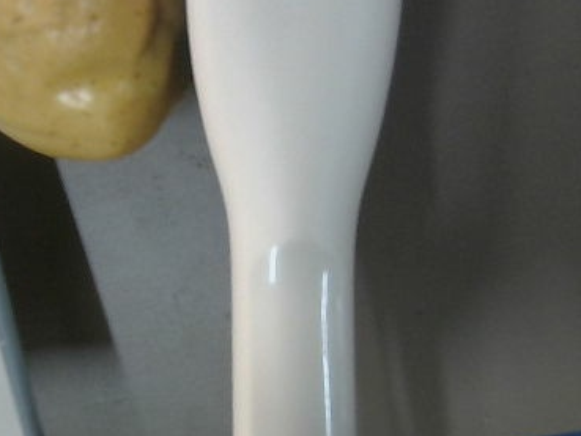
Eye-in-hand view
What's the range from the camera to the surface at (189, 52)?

0.146 m

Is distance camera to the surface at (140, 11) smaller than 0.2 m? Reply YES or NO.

YES

